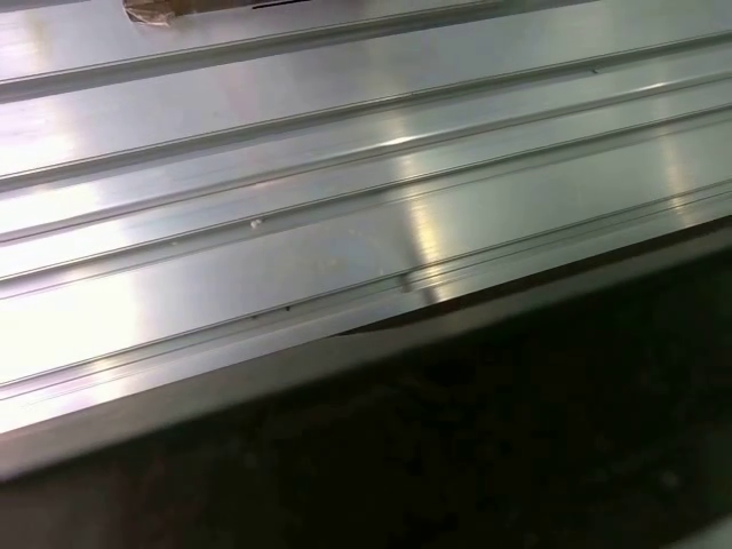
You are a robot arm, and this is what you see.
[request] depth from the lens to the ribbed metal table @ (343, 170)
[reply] around 20.6 centimetres
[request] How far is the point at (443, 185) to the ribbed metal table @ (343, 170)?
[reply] around 5.1 centimetres
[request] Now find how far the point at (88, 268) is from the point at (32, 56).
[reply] around 8.7 centimetres
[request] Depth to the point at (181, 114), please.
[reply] around 19.0 centimetres
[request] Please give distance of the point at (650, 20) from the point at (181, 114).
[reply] around 24.3 centimetres
